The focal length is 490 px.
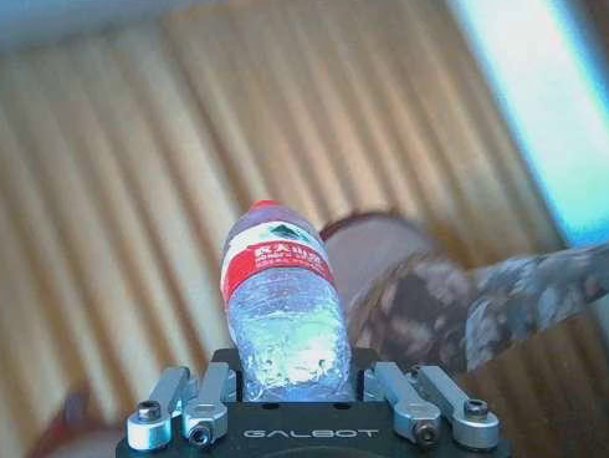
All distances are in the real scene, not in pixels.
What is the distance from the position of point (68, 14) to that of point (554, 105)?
2.059 metres

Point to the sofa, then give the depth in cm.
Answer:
(492, 296), 140.0 cm

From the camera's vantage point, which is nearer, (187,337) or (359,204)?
(187,337)

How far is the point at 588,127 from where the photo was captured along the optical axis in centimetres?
200.2

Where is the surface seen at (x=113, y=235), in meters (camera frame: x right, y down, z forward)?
(-0.819, 0.029, 2.043)

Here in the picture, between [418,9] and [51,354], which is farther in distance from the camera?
[418,9]

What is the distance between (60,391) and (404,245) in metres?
1.438

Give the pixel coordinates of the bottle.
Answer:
[283,303]

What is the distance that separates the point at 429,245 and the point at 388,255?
18.3cm

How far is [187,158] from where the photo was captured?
2.213 metres

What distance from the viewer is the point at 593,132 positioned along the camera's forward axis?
198.9 centimetres

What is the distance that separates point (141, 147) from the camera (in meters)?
2.164

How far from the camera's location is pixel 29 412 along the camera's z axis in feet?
5.925

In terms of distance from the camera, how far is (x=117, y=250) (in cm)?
203.5

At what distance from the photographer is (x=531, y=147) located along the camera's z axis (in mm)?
2279

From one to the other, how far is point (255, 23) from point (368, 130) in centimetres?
79.6

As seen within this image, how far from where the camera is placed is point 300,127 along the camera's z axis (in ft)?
8.102

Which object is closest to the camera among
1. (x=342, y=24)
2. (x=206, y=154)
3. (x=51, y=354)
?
(x=51, y=354)

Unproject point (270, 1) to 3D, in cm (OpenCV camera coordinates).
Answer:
(-18.1, -117.9, 256.7)
